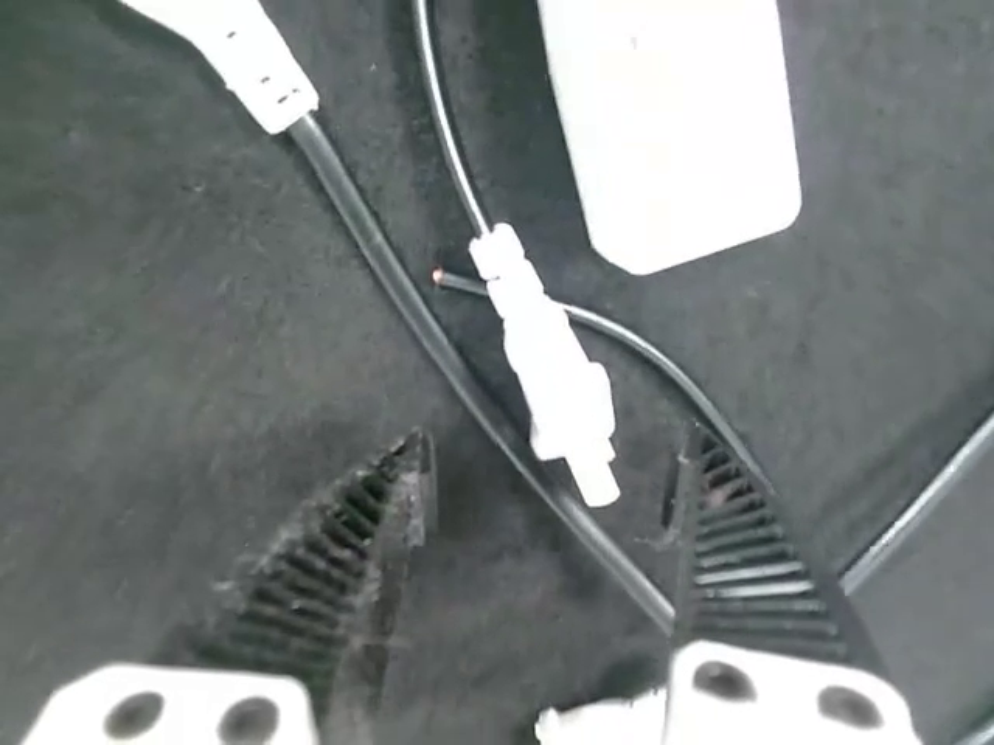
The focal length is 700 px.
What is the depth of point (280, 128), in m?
0.11
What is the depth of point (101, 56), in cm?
10.6
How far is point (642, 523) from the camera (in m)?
0.16
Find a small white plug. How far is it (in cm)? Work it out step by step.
Pixel: (549, 374)
Opposite edges: (511, 227), (600, 507)
Size in the image = sqrt((600 - 511)^2 + (507 - 227)^2) = 294 px
Real size: about 5.5 cm
Distance = focal length * real size / size in the image = 700 * 5.5 / 294 = 13.1 cm
